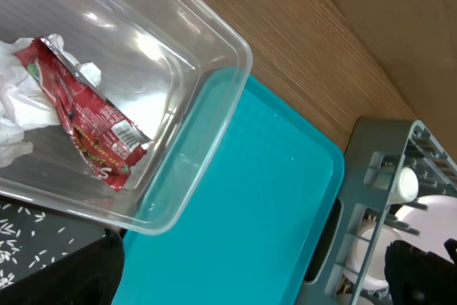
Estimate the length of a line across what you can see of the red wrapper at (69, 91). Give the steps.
Real size ≈ 12.9 cm
Opposite edges: (31, 43), (129, 167)
Size in pixels = √((129 - 31)² + (167 - 43)²) = 158 px
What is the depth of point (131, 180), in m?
0.29
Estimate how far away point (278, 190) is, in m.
0.42
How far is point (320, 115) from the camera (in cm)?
46.7
